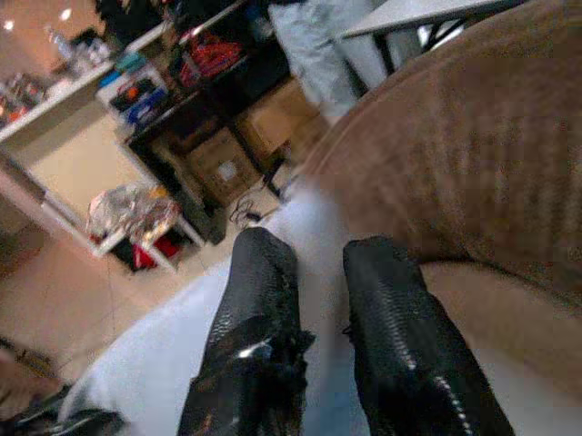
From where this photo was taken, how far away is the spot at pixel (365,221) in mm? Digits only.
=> 672
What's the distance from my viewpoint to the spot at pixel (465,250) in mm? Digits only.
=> 645
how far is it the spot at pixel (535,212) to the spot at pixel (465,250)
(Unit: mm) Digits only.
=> 171
